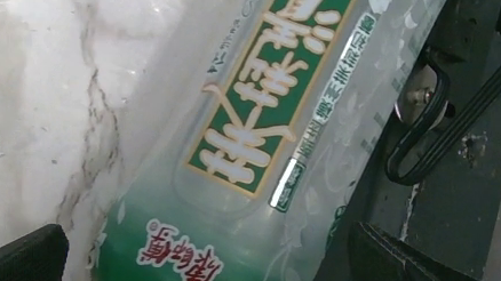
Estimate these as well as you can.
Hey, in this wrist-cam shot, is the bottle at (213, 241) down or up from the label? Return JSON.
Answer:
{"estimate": "down"}
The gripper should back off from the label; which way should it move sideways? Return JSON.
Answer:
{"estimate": "left"}
